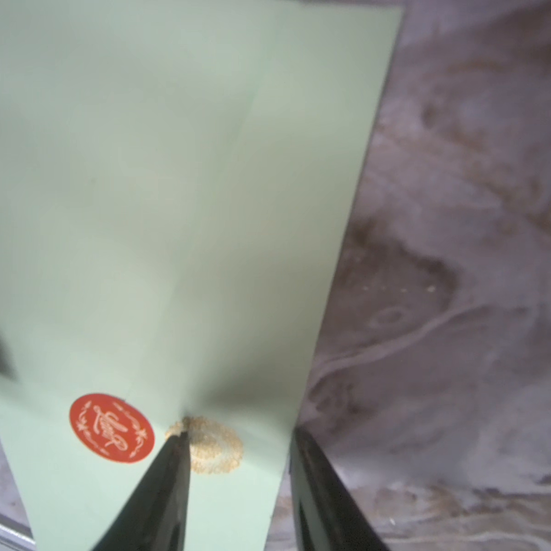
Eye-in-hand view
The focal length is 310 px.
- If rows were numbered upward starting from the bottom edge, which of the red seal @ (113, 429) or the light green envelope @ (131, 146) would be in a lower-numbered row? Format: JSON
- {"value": "the red seal"}
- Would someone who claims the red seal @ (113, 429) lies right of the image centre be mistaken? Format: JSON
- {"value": "yes"}
